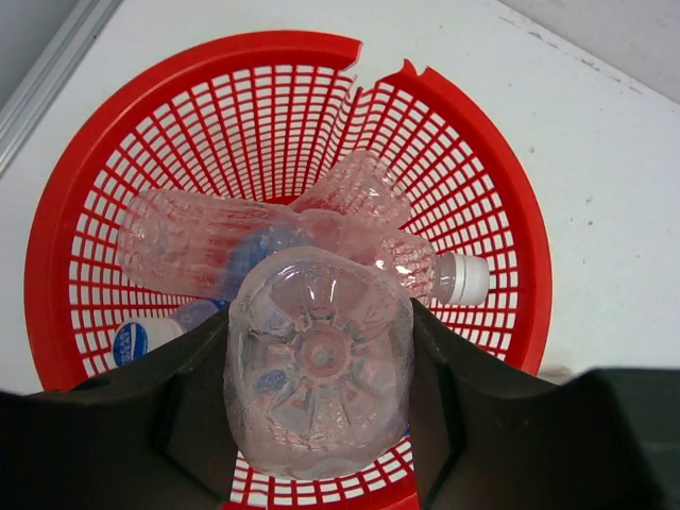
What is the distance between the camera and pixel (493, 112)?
47.6 cm.
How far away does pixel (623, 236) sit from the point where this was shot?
47.8 cm.
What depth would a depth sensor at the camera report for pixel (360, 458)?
11.5 cm.
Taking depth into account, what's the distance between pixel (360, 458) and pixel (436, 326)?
4.3 cm.
